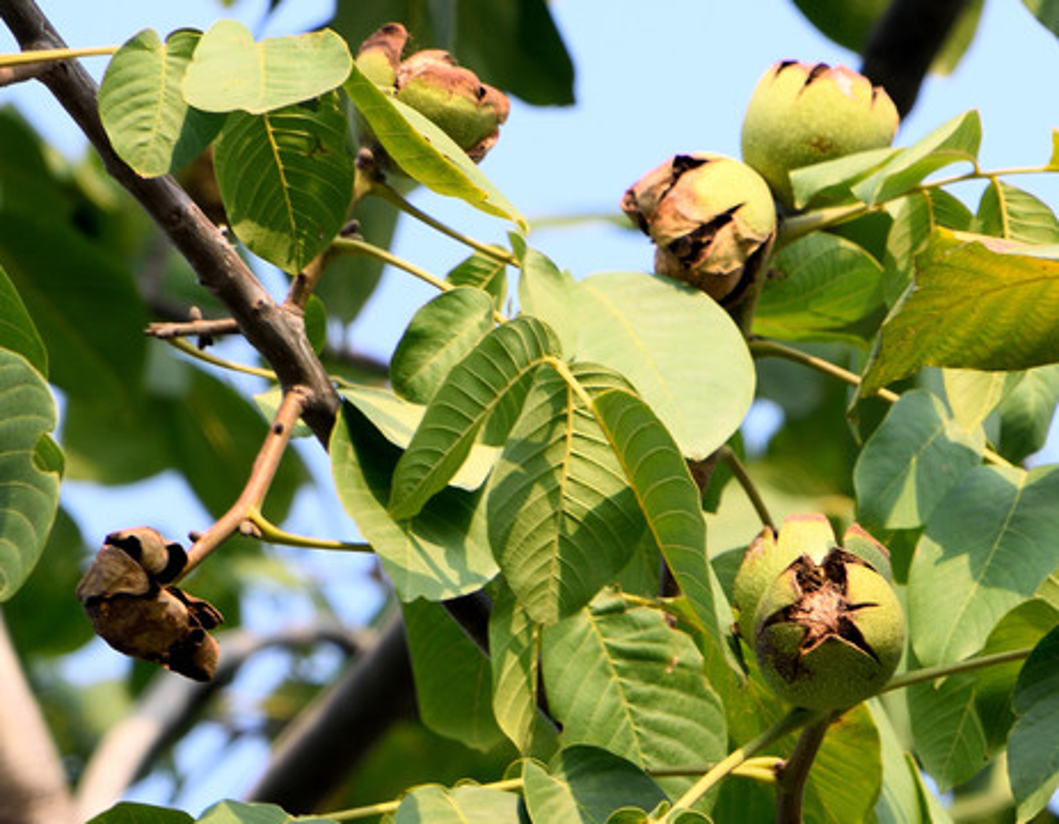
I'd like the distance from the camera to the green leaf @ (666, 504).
0.652 m

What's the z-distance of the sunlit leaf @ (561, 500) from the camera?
0.669 m

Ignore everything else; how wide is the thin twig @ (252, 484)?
0.006 m

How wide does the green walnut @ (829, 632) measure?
0.045 m

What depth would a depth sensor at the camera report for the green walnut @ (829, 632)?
0.660 m

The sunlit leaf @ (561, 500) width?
0.043 m

